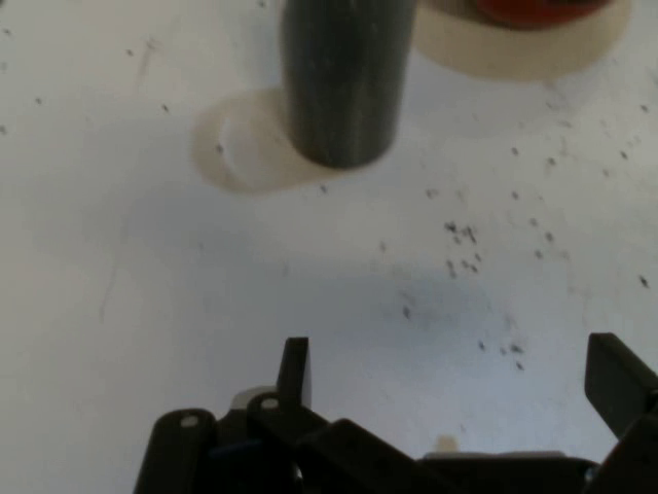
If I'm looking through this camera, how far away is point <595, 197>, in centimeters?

33.5 centimeters.

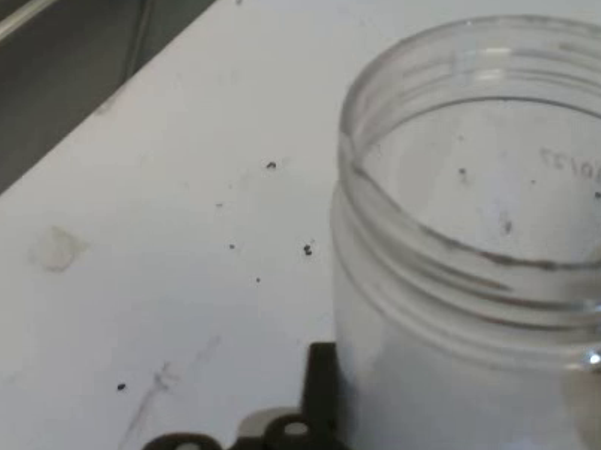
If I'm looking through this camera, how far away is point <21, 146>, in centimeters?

72.0 centimeters.

